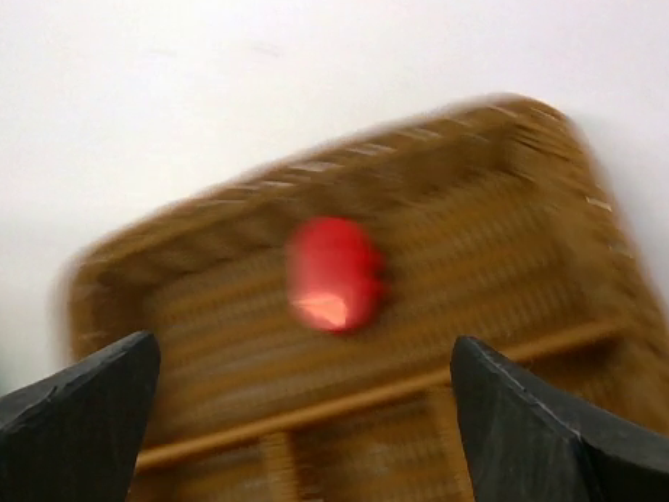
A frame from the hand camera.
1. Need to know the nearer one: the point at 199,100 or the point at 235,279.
the point at 235,279
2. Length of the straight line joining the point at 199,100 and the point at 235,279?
14.6 cm
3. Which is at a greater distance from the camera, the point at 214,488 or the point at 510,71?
the point at 510,71
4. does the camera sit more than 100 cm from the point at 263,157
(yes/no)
no
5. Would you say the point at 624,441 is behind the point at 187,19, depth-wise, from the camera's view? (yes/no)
no
